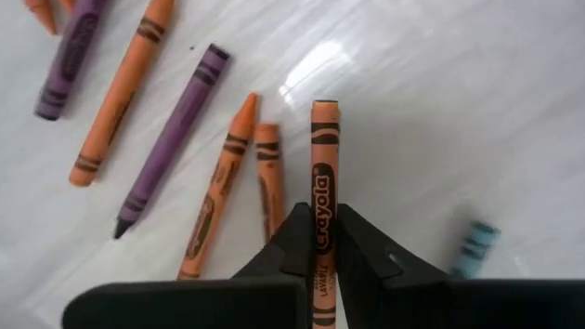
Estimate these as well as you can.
Q1. Say whether the orange crayon at pixel [322, 183] sits closer to the lens than the surface at [133, 256] does. (yes/no)
A1. yes

Q2. I'm checking: the surface at [38, 107] further than 20 centimetres from the camera? (yes/no)
A2. no

Q3. Where along the depth axis is the surface at [328, 107], counting from the camera? Roughly is fine. Say it as you would aloud.
A3. nine centimetres

Q4. What distance separates the surface at [356, 80] from the camera? Roughly is fine. Say it as you would aloud.
A4. eleven centimetres

Q5. quick check: the surface at [370, 276] or the surface at [553, 157] closer to cam?
A5. the surface at [370, 276]

Q6. For this image, determine the depth of the surface at [168, 262]. Roughly is fine. Say it as you would aloud.
A6. thirteen centimetres

Q7. I need the actual distance from the orange crayon at pixel [322, 183] to the surface at [553, 157], not the on-screen one. Roughly is fine. Say it as you would aloud.
A7. nine centimetres

